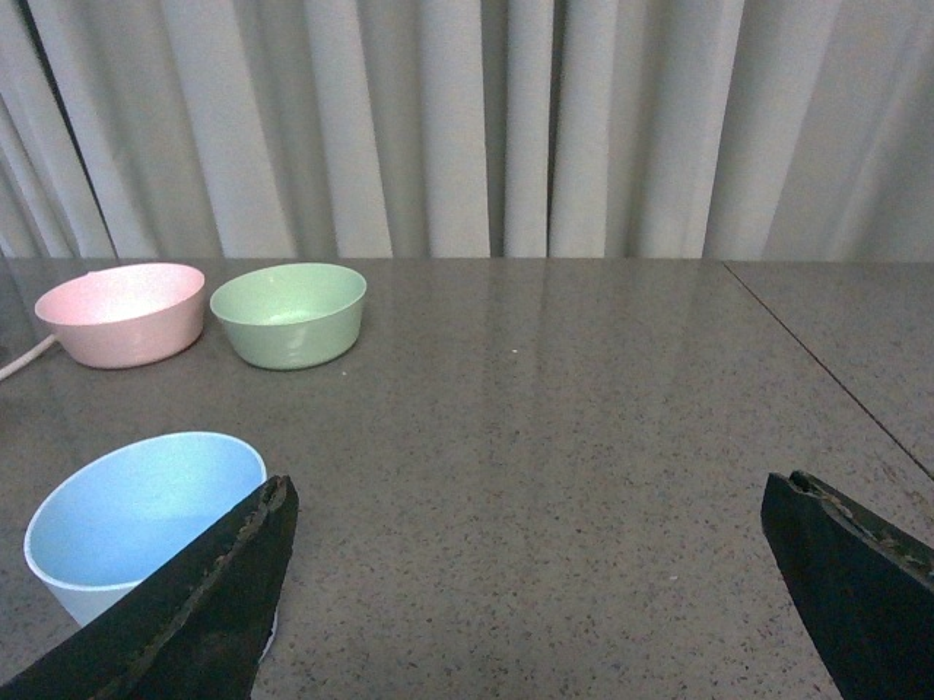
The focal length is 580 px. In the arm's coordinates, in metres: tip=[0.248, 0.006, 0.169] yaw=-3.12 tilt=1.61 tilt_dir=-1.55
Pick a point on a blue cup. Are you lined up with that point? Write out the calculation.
Blue cup: pixel (139, 518)
Where the gripper would land if lowered straight down: below the picture
Gap right in the picture ~ -0.150 m
Gap up in the picture ~ 0.105 m
Picture right, in the arm's axes = (cos(yaw), sin(yaw)) = (cos(-3.12), sin(-3.12)) = (-1.000, -0.022)
Picture up, in the arm's axes = (-sin(yaw), cos(yaw)) = (0.022, -1.000)
Move = gap right * picture right + gap up * picture up = -0.150 * (-1.000, -0.022) + 0.105 * (0.022, -1.000) = (0.152, -0.102) m
Target = tip + move = (0.248, 0.006) + (0.152, -0.102) = (0.400, -0.096) m
Distance to move = sqrt(0.152**2 + (-0.102)**2) = 0.183 m
Lined up (within 0.02 m)? 0.183 >= 0.02, so no
